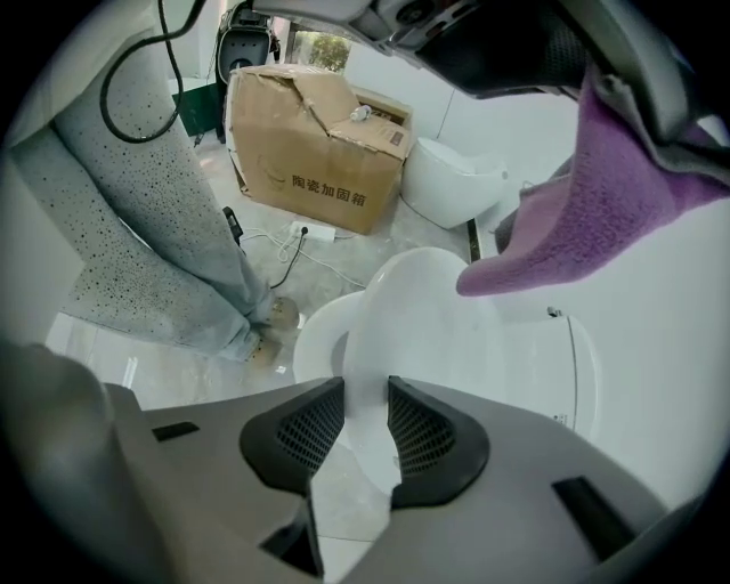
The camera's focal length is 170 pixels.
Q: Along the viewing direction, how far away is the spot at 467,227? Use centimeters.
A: about 130.4 centimeters
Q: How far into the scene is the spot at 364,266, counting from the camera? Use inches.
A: about 32.1 inches
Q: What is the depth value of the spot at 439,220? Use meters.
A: about 1.114 meters
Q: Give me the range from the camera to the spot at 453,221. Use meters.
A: about 1.087 meters
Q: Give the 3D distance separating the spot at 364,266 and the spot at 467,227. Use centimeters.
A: about 109.8 centimeters
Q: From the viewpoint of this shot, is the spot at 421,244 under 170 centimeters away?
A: yes
